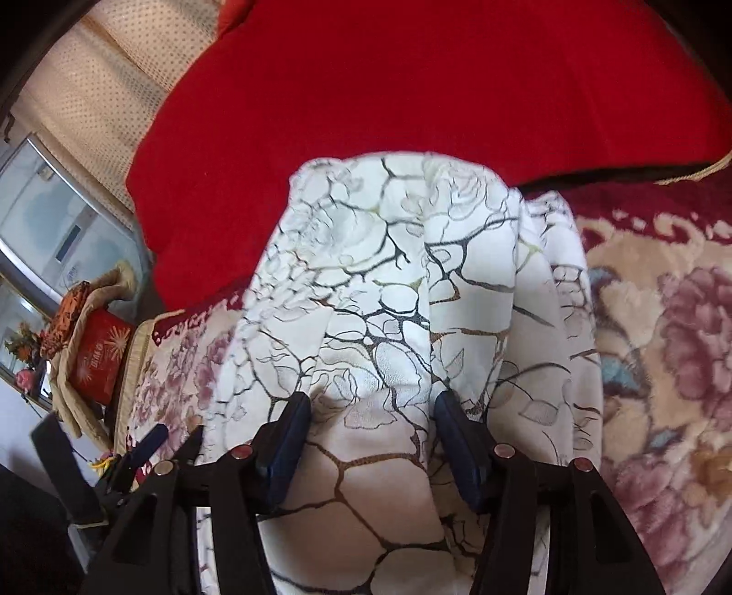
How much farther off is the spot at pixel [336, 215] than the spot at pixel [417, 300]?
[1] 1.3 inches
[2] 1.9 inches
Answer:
2
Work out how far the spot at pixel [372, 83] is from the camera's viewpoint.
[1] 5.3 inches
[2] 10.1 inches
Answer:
2
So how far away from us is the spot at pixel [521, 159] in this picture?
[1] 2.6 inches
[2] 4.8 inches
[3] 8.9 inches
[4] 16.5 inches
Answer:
3
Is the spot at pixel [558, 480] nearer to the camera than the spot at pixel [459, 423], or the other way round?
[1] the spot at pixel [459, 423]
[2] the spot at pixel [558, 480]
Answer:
2
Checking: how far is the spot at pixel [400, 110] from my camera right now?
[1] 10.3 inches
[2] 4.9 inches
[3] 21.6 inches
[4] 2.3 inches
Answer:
1
